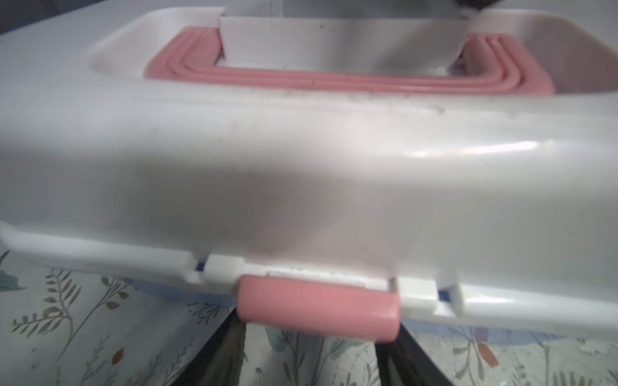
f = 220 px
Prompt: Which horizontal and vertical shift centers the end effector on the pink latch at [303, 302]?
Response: left by 0.1 centimetres and up by 3.2 centimetres

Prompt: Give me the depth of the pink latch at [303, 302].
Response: 6.4 centimetres

